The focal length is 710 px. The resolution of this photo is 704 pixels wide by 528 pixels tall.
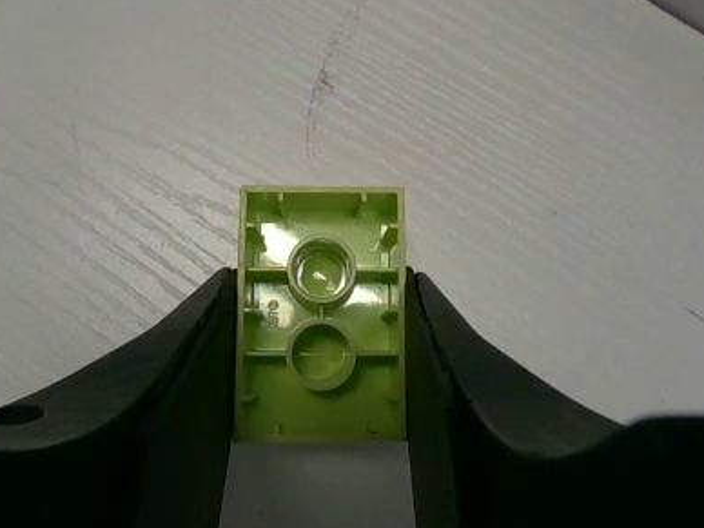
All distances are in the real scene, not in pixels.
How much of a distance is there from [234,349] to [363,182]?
5.2 centimetres

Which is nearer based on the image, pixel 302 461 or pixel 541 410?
pixel 541 410

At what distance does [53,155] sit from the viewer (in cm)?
16.0

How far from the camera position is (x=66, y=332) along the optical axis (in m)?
0.155

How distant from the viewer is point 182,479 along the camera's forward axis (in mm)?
93

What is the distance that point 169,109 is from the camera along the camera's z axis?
0.164m

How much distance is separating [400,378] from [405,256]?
0.025m

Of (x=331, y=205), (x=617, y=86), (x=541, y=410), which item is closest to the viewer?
(x=541, y=410)

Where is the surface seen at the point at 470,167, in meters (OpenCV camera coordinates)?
(0.028, -0.023, 0.166)

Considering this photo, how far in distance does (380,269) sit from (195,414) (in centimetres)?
5.8

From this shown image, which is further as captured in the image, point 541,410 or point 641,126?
point 641,126

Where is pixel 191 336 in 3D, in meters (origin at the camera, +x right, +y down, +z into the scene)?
(-0.024, 0.011, 0.106)

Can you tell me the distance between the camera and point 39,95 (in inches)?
6.39

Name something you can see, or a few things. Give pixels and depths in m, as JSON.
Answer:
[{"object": "lime lego", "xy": [320, 251], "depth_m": 0.148}]

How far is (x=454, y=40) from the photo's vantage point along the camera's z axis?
17.1 centimetres

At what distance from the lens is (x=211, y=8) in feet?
0.552

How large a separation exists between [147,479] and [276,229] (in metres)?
0.079

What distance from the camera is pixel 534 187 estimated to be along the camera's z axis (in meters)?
0.166
